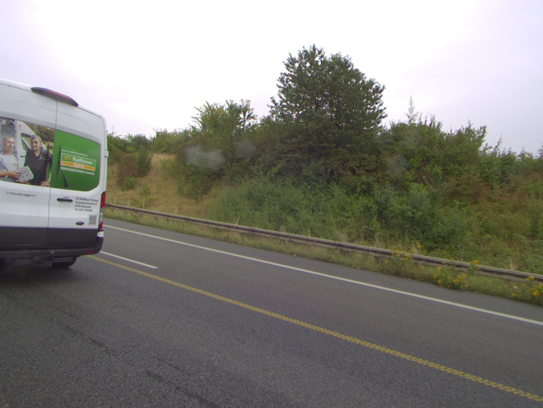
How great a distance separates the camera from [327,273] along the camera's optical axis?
962cm

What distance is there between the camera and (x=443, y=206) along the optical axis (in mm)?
15574

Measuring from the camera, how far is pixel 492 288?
9935 millimetres

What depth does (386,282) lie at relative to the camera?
376 inches

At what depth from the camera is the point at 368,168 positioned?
62.8 ft

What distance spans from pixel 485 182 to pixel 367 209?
5768 mm

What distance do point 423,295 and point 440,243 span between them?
288 inches

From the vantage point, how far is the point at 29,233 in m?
4.47

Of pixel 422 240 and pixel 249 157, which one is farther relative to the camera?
pixel 249 157

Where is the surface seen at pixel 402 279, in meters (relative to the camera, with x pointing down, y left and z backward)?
(2.26, -4.10, -10.55)

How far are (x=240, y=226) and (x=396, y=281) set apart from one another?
7.37m

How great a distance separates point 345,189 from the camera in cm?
1957

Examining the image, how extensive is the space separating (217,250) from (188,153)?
794 inches

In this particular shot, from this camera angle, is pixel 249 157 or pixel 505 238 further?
pixel 249 157

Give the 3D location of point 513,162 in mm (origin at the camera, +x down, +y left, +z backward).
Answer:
(-2157, -13054, -18404)

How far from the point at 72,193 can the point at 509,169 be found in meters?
20.9

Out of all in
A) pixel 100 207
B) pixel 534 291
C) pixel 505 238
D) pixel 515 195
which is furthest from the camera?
pixel 515 195

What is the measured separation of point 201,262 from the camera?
28.5 ft

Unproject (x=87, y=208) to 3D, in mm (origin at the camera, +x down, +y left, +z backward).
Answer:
(74, 2818, -5135)

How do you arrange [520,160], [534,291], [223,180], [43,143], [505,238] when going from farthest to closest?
[223,180] > [520,160] > [505,238] > [534,291] > [43,143]

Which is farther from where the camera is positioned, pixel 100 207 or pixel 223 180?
pixel 223 180

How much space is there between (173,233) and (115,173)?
9.81 meters

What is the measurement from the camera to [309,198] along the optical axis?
64.6 feet
